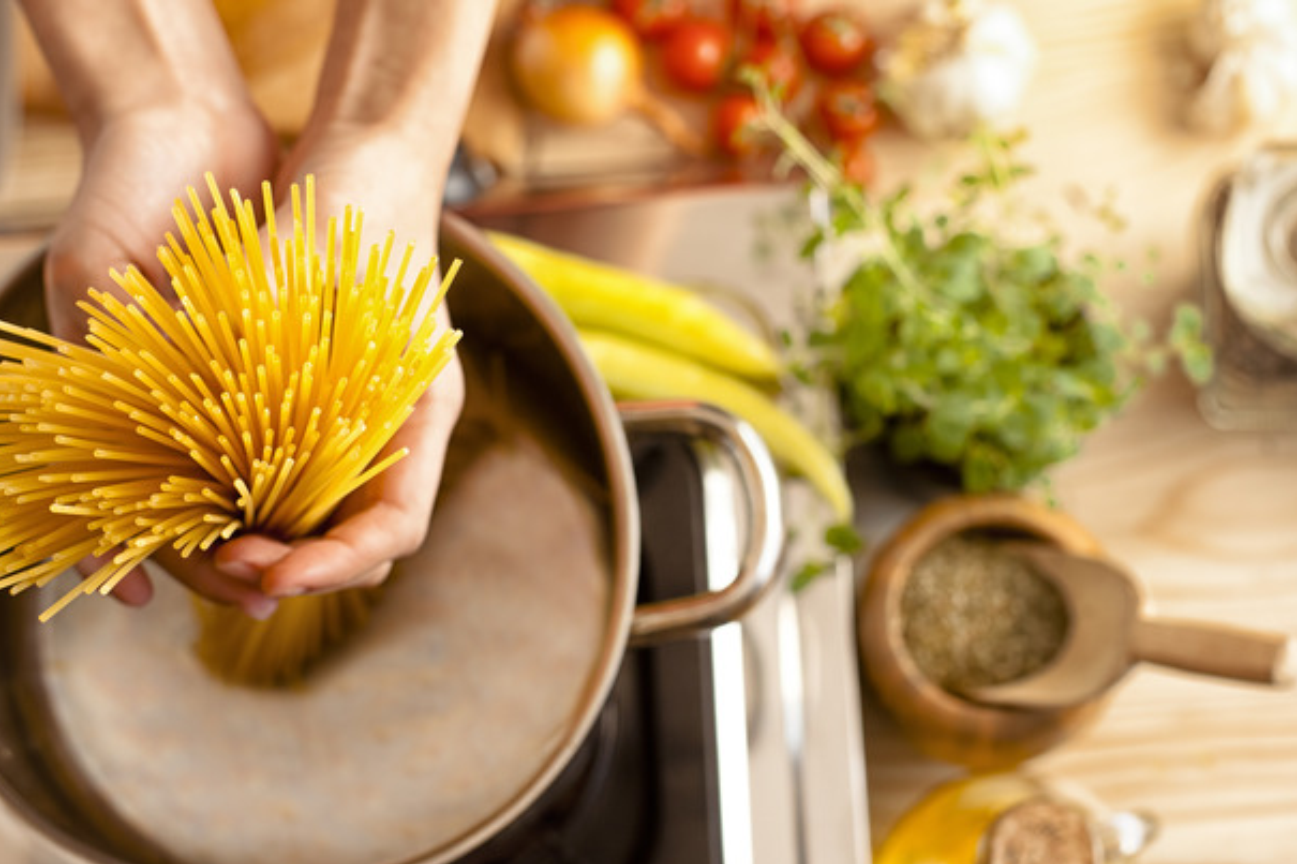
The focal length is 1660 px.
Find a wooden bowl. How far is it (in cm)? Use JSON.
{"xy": [920, 691], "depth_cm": 63.4}
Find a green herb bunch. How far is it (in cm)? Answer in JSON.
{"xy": [970, 326], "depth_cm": 62.0}
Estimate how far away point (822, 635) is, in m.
0.648
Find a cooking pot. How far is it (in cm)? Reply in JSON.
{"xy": [369, 706], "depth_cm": 54.5}
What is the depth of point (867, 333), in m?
0.631
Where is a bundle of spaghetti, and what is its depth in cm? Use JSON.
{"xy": [183, 401], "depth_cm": 42.5}
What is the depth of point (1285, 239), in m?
0.690
